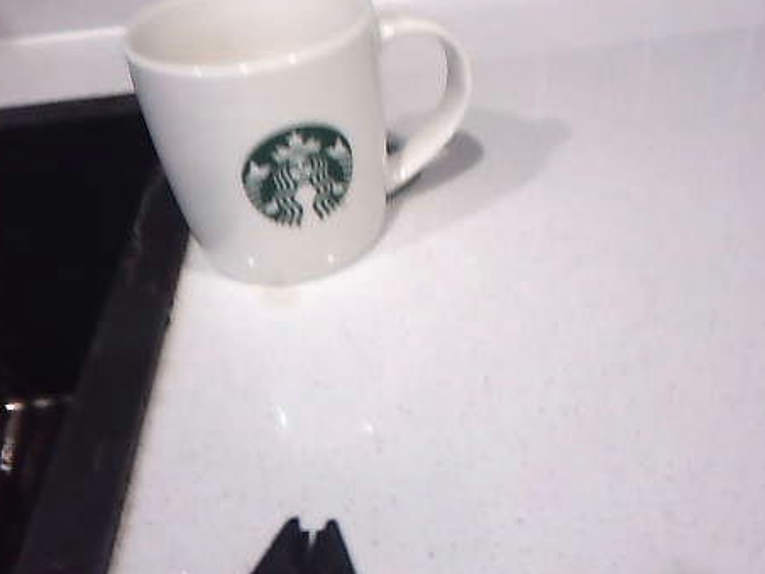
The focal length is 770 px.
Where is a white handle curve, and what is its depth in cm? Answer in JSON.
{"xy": [429, 139], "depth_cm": 31.8}
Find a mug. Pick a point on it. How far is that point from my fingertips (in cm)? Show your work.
Where the fingertips would meet: at (320, 551), depth ≈ 9.6 cm
Mug: at (253, 68), depth ≈ 23.0 cm
Ahead = object depth − fingertip depth = 23.0 − 9.6 = 13.4 cm
Right of the fingertips ≈ -3.3 cm
Down from the fingertips ≈ -9.2 cm
Distance = √(ahead² + right² + down²) = √(13.4² + (-3.3)² + (-9.2)²) = 16.6 cm
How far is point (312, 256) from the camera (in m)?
0.28
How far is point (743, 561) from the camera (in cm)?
19.1
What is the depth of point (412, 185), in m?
0.34
